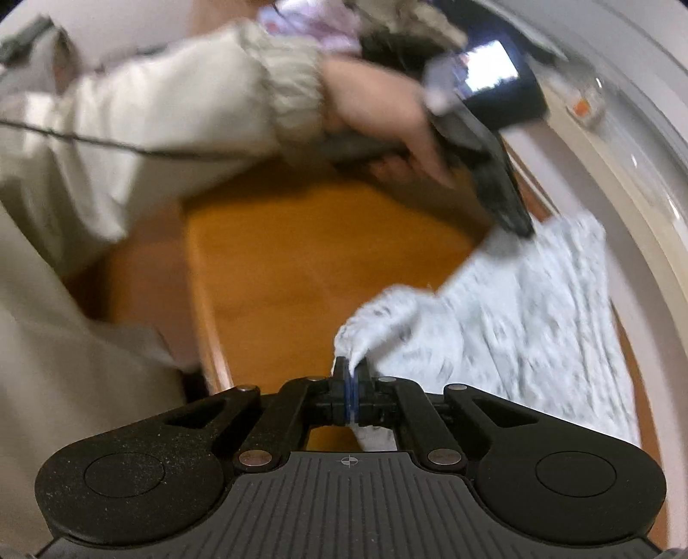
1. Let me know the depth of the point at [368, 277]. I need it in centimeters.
The point at [368, 277] sits about 24.3 centimeters away.
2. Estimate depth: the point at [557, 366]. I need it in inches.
Maybe 9.3 inches.
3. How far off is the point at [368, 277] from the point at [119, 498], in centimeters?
Straight line: 21.8 centimeters.
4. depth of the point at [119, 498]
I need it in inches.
It's roughly 1.4 inches from the lens.
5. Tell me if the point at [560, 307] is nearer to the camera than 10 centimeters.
no
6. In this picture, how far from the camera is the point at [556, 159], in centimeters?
32.6 centimeters.
